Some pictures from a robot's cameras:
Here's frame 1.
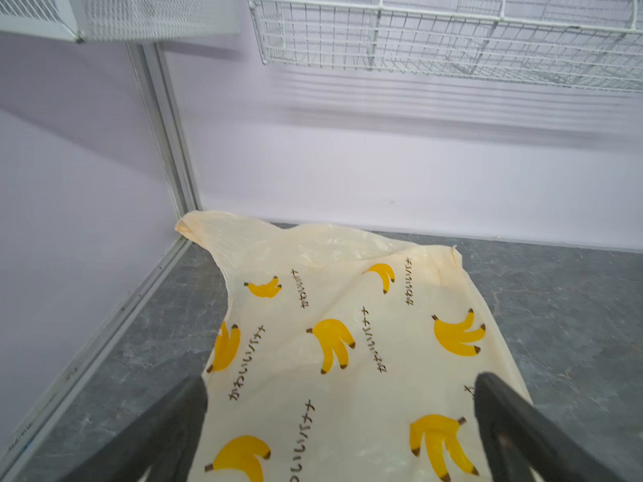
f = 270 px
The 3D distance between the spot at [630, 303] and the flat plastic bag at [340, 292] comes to 44 centimetres.
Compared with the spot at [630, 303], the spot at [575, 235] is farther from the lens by 12 centimetres.
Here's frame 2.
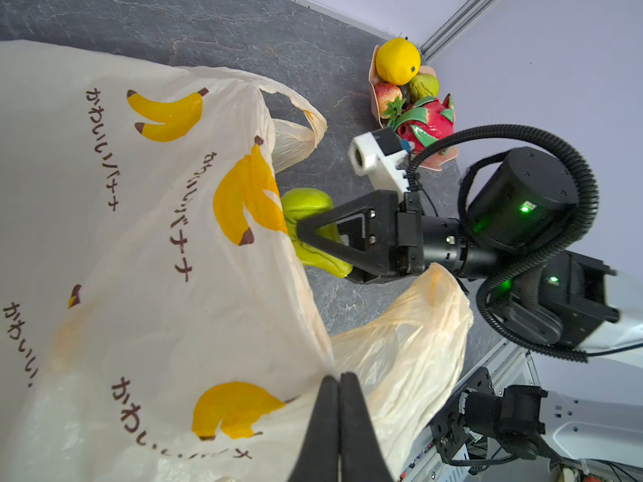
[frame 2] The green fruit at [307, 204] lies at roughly 24 centimetres from the camera.
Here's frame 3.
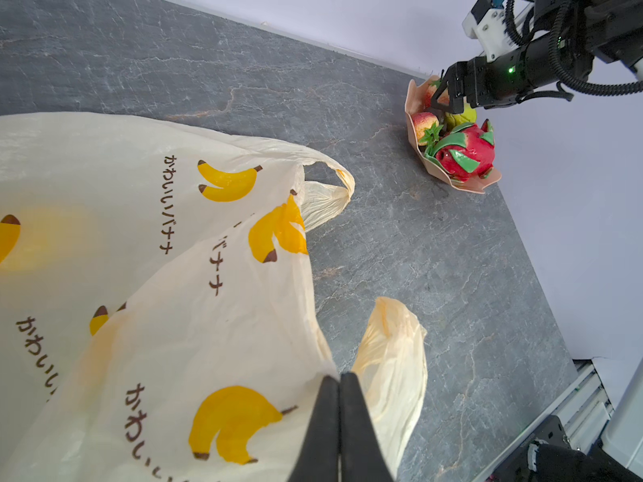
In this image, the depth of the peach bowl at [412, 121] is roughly 47 centimetres.
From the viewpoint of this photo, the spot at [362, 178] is 46 centimetres away.
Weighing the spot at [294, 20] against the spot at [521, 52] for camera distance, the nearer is the spot at [521, 52].
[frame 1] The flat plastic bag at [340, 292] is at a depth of 39 centimetres.
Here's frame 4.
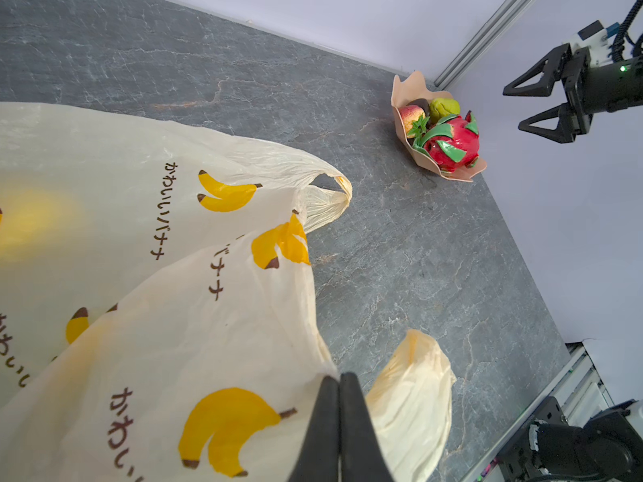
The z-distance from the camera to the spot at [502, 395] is 43 centimetres.
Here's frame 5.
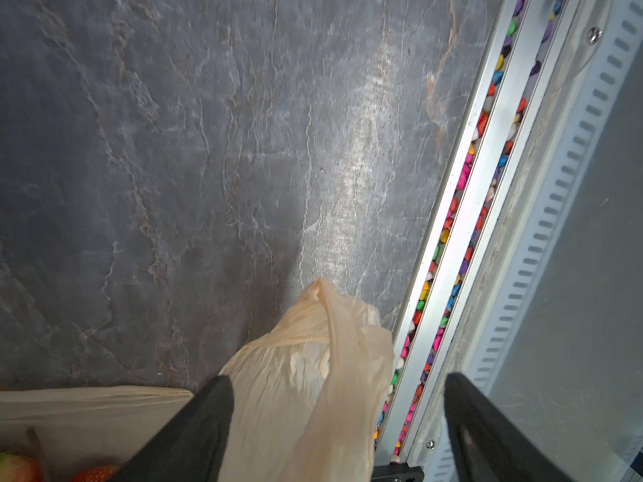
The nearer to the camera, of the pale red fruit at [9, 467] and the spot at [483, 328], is the pale red fruit at [9, 467].
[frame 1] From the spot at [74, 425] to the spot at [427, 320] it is 39 centimetres.
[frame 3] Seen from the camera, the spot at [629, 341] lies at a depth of 53 centimetres.
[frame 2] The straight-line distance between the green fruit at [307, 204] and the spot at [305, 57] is 36 centimetres.
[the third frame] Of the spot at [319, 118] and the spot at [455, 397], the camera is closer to the spot at [455, 397].
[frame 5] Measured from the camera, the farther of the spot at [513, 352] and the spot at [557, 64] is the spot at [513, 352].
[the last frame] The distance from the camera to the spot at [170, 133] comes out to 15 centimetres.
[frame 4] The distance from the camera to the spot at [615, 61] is 36 centimetres.
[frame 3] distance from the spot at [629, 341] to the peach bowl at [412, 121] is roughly 61 centimetres
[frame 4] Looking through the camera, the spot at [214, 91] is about 39 centimetres away.
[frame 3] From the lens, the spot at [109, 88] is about 33 centimetres away.
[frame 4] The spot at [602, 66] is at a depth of 37 centimetres.
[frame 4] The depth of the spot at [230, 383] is 11 centimetres.
